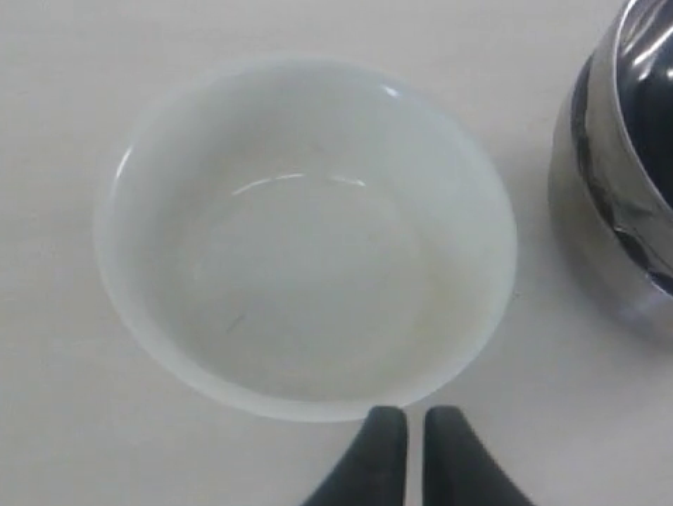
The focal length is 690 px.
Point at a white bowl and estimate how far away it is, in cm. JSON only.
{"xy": [307, 237], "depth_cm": 26.0}
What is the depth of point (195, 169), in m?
0.233
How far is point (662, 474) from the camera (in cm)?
26.0
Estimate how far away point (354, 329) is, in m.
0.251
